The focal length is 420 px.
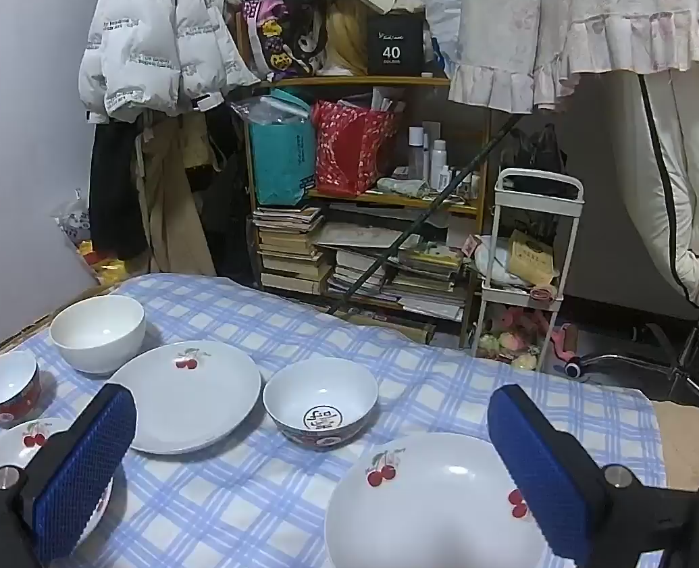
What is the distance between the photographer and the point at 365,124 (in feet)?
3.370

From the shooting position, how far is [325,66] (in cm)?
105.1

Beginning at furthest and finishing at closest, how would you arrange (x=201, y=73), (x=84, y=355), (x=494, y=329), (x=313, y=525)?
(x=494, y=329) → (x=201, y=73) → (x=84, y=355) → (x=313, y=525)

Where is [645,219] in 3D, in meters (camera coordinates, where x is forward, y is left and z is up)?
(0.630, -0.557, 0.113)

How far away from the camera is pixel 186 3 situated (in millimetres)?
846

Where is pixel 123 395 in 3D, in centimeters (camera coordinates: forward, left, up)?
(9.5, 5.8, -3.0)

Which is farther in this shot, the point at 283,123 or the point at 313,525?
the point at 283,123

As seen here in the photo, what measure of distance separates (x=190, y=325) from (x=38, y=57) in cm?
115.7

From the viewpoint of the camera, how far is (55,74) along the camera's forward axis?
0.996 m

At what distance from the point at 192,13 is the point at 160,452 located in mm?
1040

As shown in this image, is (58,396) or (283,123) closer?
(58,396)

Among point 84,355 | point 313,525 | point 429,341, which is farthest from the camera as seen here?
point 429,341

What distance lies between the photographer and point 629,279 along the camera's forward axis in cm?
119.1

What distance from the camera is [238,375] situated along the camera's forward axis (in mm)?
466

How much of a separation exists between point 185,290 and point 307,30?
0.794 metres

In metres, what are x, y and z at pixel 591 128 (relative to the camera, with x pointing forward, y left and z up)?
(1.058, -0.755, 0.461)

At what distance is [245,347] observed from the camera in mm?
539

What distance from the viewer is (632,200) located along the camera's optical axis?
0.678 m

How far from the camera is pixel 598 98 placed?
100.9 cm

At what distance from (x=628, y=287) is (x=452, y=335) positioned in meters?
0.672

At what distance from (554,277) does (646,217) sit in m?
0.285

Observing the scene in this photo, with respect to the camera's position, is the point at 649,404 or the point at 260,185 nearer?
the point at 649,404

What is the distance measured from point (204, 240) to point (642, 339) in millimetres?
1468
